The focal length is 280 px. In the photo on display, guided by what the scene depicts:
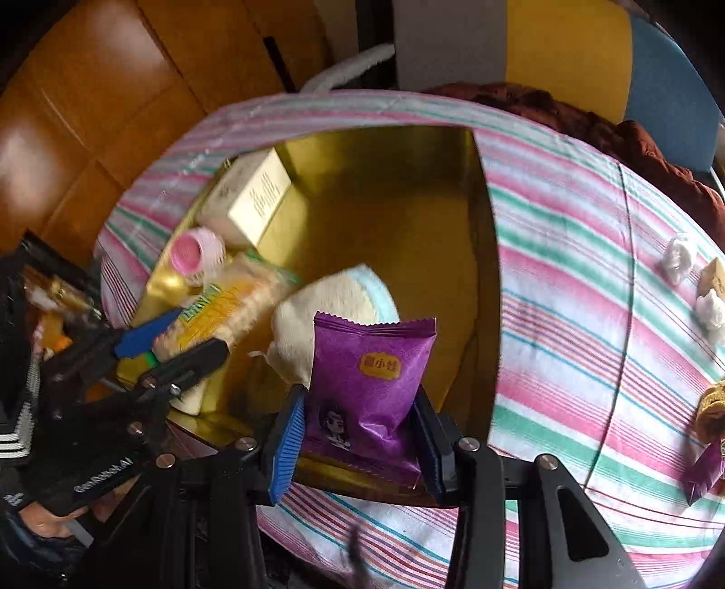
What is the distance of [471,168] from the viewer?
207 mm

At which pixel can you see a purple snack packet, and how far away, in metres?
(369, 385), 0.099 metres

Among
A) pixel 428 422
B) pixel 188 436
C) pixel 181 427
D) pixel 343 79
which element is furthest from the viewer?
pixel 343 79

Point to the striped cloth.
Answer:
(589, 317)

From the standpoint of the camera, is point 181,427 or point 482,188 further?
point 482,188

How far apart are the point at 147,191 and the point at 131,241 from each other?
0.583 feet

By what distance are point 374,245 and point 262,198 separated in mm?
125

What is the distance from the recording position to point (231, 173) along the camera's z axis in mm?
245

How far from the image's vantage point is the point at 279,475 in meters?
0.070

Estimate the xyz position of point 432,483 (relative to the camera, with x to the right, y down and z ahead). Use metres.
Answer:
(0.022, 0.049, 0.069)

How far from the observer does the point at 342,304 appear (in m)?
0.152

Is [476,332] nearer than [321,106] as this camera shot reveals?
Yes

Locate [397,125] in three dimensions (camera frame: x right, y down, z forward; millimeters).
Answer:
(38, -173, 208)

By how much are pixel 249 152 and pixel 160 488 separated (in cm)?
31.4

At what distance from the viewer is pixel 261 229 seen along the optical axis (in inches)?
10.08

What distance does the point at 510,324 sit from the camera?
0.169 meters

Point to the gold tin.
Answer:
(487,290)

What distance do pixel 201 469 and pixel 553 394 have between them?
0.626ft

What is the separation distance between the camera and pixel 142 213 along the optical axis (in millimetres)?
401

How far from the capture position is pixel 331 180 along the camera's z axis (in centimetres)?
27.0
